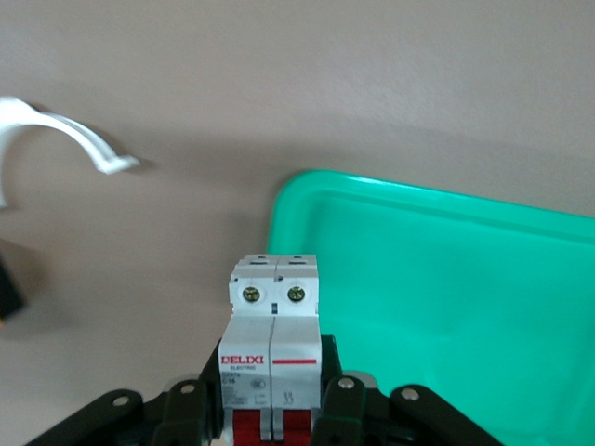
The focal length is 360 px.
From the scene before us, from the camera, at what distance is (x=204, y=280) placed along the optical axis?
0.319 meters

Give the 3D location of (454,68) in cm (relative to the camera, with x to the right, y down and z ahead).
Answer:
(11.3, -11.5, 26.2)

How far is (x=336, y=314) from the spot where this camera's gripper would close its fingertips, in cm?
16.2

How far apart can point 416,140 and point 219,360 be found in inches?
8.71

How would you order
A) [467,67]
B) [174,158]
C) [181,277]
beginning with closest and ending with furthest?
[467,67], [174,158], [181,277]

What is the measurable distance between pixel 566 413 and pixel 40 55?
0.548 meters

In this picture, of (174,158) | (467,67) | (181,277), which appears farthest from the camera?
(181,277)

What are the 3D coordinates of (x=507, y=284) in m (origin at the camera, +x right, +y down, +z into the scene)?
(0.176, 0.051, 0.303)

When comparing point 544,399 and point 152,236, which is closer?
point 152,236

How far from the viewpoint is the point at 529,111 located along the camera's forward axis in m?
0.267

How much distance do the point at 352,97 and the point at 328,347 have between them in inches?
7.69

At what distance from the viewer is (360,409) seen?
4.01 inches

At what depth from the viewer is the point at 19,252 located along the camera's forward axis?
0.322 meters

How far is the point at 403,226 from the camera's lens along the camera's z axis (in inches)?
11.61

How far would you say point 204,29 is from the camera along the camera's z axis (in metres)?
0.264

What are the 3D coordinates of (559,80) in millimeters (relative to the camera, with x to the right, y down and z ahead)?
(190, -106, 261)

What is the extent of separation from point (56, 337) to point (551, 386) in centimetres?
46.9

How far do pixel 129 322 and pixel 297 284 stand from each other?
25.5 cm

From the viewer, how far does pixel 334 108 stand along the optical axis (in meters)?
0.274

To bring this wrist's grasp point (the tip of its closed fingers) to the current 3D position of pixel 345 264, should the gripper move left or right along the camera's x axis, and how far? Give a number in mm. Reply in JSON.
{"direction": "right", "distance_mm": 50}

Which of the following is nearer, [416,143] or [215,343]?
[416,143]

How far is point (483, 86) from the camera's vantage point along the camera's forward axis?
0.264 m

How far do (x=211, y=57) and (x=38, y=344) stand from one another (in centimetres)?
31.7

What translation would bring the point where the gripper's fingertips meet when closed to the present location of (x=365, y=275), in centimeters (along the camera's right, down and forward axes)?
(6.7, -1.6, 14.4)

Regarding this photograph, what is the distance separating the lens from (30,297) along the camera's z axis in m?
0.334

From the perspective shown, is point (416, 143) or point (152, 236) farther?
point (152, 236)

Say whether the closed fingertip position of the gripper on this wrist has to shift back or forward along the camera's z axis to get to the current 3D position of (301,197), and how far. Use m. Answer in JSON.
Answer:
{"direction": "forward", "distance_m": 0.111}
